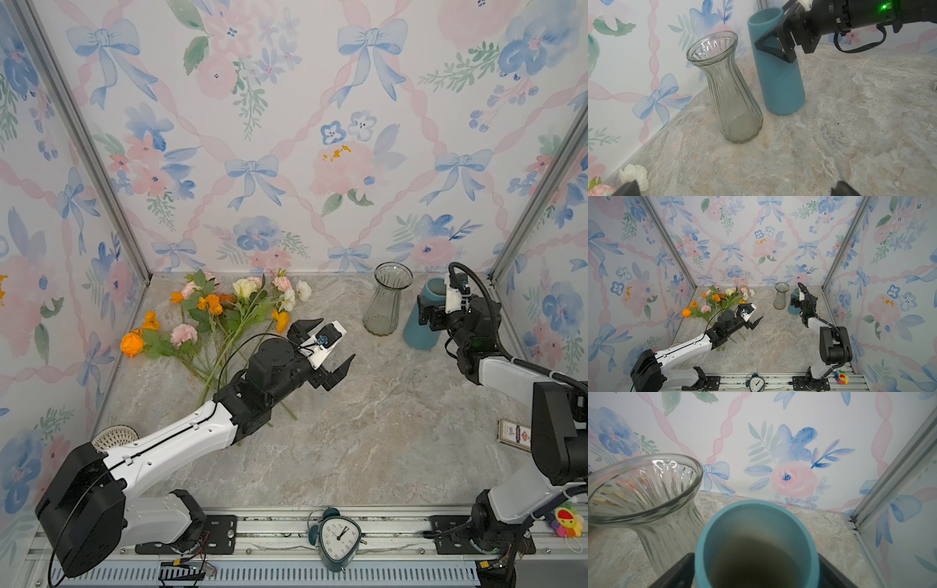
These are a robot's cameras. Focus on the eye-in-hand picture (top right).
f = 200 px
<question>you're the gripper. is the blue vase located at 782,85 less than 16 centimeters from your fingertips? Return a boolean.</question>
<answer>false</answer>
